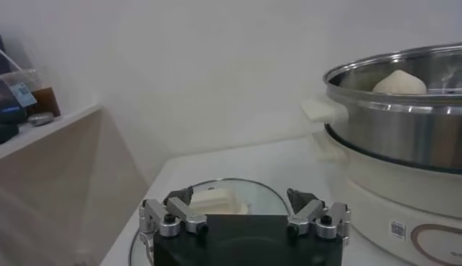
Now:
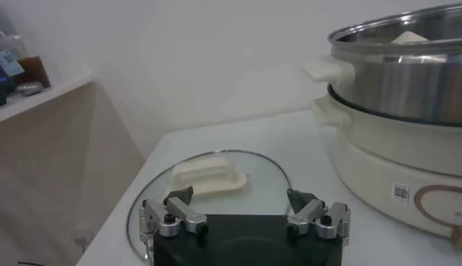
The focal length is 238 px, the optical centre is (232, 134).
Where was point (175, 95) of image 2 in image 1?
[178, 123]
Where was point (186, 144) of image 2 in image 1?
[189, 171]
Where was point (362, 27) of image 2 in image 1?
[355, 65]
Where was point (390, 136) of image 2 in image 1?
[384, 176]
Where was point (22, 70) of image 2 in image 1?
[34, 101]
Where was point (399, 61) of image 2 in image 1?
[388, 109]
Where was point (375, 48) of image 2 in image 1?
[365, 95]
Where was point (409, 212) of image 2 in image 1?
[407, 249]
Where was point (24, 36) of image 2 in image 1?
[39, 69]
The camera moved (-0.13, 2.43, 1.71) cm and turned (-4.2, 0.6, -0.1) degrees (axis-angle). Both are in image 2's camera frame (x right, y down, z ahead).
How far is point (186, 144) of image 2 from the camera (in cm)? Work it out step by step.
Same point in image 1: (189, 171)
Lens distortion: small
Without the rotation = (189, 171) rotated by (4.2, -0.6, 0.1) degrees = (187, 153)
Shift in y = 153 − 144 = 9 px, too small to triangulate
Depth ≈ 61.2 cm
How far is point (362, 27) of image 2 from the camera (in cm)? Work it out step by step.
Same point in image 1: (355, 65)
Lens distortion: small
Without the rotation = (355, 65) rotated by (4.2, -0.6, 0.1) degrees = (355, 46)
Shift in y = 46 − 27 = 19 px
Pixels from centre = 46 − 134 = -88 px
Depth = (focal length × move down − pixels from centre × move ahead) ÷ shift = (238 × 2.43 − (-88) × 1.71) ÷ 19 = (578.34 − (-150.48)) ÷ 19 = 728.82 ÷ 19 = 38.4 cm
